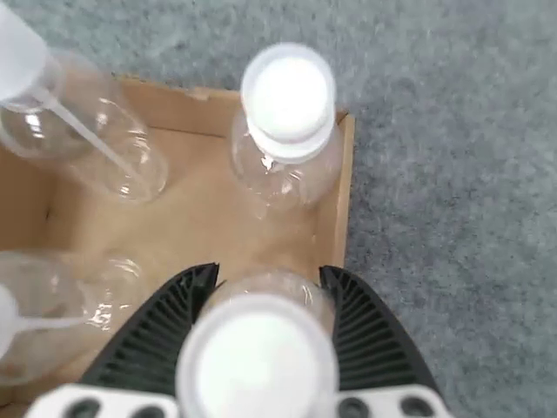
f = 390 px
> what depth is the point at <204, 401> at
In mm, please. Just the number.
76
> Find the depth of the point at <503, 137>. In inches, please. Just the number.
11.0
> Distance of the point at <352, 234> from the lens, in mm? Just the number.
260
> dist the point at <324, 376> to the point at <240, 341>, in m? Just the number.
0.018
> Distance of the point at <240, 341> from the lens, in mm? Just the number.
80
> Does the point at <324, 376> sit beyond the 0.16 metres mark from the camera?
No.
